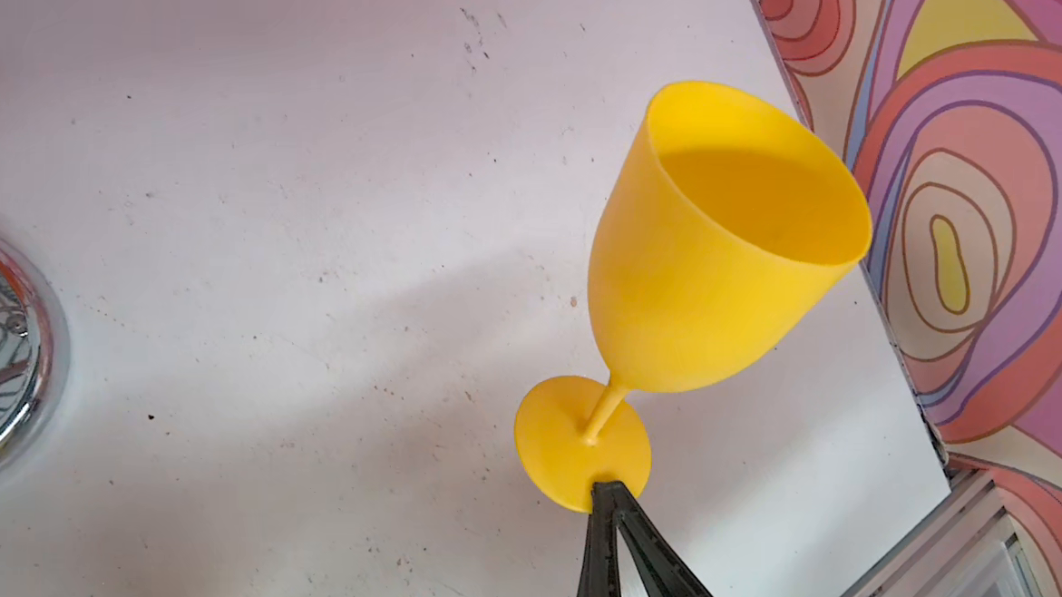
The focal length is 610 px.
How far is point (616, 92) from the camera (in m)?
0.530
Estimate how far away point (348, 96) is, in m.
0.436
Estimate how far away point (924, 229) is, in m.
0.617
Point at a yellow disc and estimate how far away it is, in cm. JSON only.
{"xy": [560, 460], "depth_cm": 30.0}
